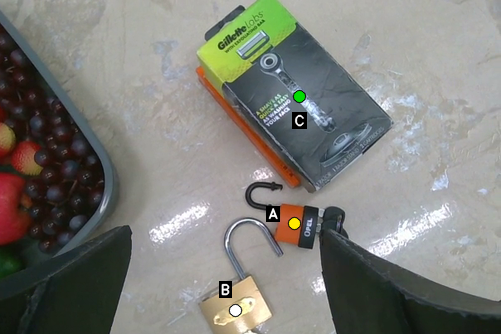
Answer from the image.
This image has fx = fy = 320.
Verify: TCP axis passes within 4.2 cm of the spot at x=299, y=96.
no

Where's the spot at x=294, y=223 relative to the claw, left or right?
Right.

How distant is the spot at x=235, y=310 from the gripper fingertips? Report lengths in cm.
22.9 cm in a straight line.

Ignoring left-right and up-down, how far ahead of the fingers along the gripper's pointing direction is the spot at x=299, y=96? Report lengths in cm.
The spot at x=299, y=96: 18.4 cm.

